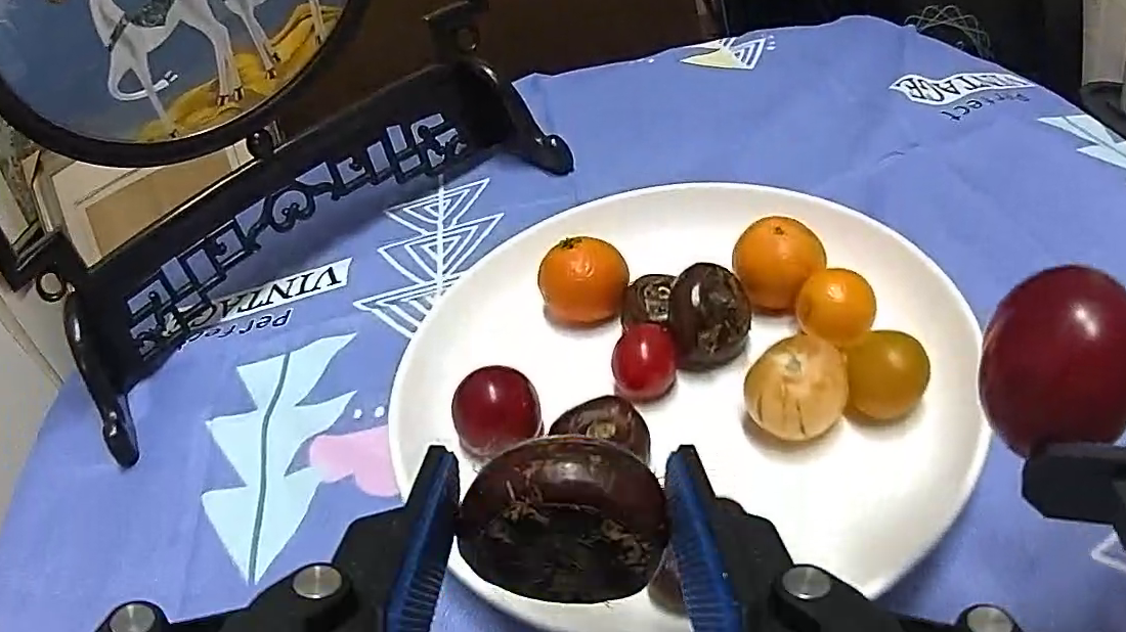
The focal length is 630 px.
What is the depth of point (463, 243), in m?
0.421
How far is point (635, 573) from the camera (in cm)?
10.9
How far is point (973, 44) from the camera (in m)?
1.029
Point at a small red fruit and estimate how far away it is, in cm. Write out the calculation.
Pixel: (645, 353)
Opposite edges: (644, 323), (644, 400)
Size in pixels = 400 − 323 = 77 px
Actual size ≈ 3.3 cm
Distance = focal length × actual size ÷ size in pixels = 630 × 3.3 ÷ 77 = 27.0 cm
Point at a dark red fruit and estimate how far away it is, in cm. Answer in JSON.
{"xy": [1066, 344], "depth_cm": 8.4}
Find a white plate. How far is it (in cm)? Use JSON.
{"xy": [861, 501], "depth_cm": 21.0}
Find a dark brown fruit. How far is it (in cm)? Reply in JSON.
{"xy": [565, 520], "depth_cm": 10.4}
